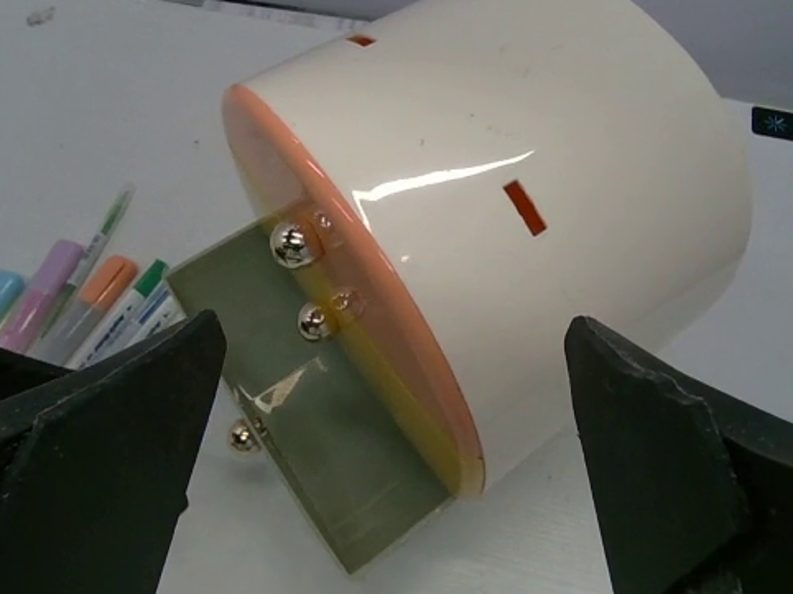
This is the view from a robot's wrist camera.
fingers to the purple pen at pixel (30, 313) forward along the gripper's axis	19cm.
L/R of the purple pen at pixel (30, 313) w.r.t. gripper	Left.
